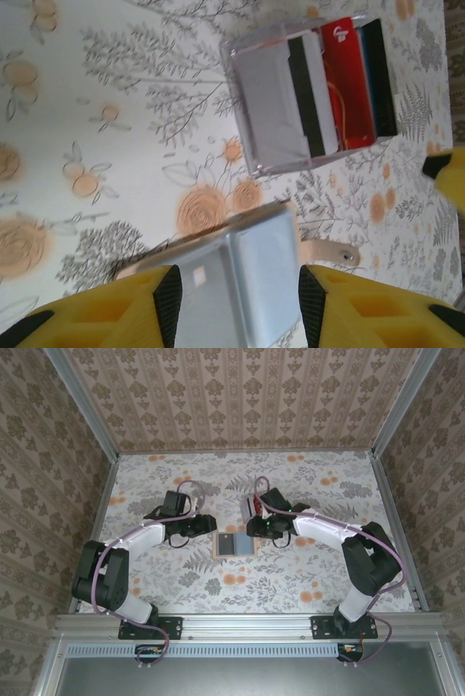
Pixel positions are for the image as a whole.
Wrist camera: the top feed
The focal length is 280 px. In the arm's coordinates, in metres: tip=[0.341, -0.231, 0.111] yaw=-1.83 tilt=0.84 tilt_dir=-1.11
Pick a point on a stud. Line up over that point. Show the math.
Stud: pixel (346, 256)
Where the gripper would land: (136, 241)
Error right in the picture ≈ 0.157 m
Error up in the picture ≈ -0.027 m
Picture right, in the arm's axes = (cos(yaw), sin(yaw)) = (cos(-1.83), sin(-1.83)) = (-0.256, -0.967)
Picture up, in the arm's axes = (-sin(yaw), cos(yaw)) = (0.967, -0.256)
Move = error right · picture right + error up · picture up = 0.157 · (-0.256, -0.967) + (-0.027) · (0.967, -0.256) = (-0.066, -0.145) m
Goal = tip + move = (0.341, -0.231) + (-0.066, -0.145) = (0.275, -0.376) m
Length of the move = √((-0.066)² + (-0.145)²) = 0.159 m
Lined up before the move (within 0.02 m)? 0.159 ≥ 0.02, so no
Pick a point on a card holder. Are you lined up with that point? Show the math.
Card holder: pixel (247, 268)
Where the gripper would land: (136, 241)
Error right in the picture ≈ 0.077 m
Error up in the picture ≈ -0.027 m
Picture right, in the arm's axes = (cos(yaw), sin(yaw)) = (cos(-1.83), sin(-1.83)) = (-0.256, -0.967)
Picture up, in the arm's axes = (-sin(yaw), cos(yaw)) = (0.967, -0.256)
Move = error right · picture right + error up · picture up = 0.077 · (-0.256, -0.967) + (-0.027) · (0.967, -0.256) = (-0.046, -0.068) m
Goal = tip + move = (0.341, -0.231) + (-0.046, -0.068) = (0.295, -0.299) m
Length of the move = √((-0.046)² + (-0.068)²) = 0.082 m
Lined up (within 0.02 m)? 0.082 ≥ 0.02, so no
